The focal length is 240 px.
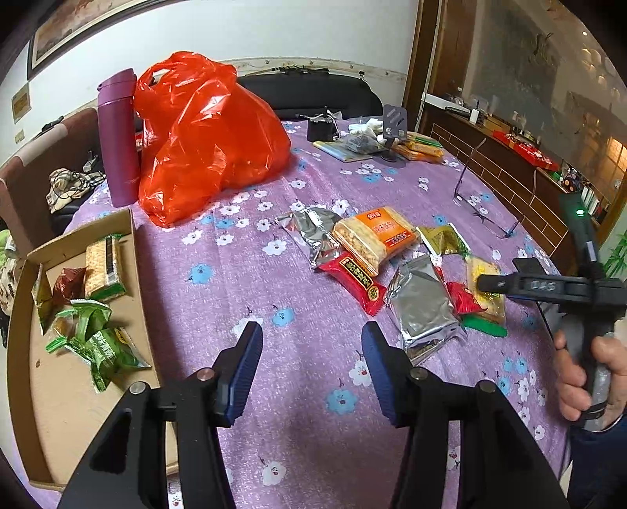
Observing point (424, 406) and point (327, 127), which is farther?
point (327, 127)

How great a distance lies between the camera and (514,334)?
198 mm

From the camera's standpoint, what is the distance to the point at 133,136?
259 millimetres

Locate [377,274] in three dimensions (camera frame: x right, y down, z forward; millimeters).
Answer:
(60, 10, 218)

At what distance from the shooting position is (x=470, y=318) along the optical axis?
207 mm

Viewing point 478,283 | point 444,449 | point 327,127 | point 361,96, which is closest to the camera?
point 444,449

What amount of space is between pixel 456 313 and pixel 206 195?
32.3 cm

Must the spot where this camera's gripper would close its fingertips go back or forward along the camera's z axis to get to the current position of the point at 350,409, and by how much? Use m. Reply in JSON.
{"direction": "forward", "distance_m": 0.025}

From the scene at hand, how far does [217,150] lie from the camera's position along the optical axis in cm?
27.5

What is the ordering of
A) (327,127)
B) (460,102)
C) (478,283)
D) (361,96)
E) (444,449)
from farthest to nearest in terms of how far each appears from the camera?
(361,96) > (460,102) > (327,127) > (478,283) > (444,449)

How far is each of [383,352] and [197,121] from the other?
1.025 feet

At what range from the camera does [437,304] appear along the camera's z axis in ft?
0.634

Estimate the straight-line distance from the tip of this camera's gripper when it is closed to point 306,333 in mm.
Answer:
72

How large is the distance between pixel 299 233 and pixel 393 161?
340 mm

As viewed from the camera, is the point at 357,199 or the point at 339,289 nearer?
the point at 339,289

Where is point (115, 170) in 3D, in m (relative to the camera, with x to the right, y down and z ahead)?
(-0.306, -0.145, 0.258)

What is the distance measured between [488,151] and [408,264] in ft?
3.427

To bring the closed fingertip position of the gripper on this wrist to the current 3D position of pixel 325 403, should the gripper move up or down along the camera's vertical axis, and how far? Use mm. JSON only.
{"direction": "down", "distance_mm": 70}

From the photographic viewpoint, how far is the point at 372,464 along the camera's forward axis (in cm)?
12.4

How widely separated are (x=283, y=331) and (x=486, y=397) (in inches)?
6.49

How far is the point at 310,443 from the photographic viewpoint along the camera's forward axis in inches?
5.33

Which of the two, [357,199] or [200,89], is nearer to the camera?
[200,89]

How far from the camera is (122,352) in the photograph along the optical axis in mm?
135

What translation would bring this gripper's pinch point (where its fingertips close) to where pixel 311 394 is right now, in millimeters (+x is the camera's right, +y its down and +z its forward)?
(-1, 64, 32)

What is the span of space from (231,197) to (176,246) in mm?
110

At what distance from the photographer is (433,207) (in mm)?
352

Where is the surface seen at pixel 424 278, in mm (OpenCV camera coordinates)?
(105, 14, 210)
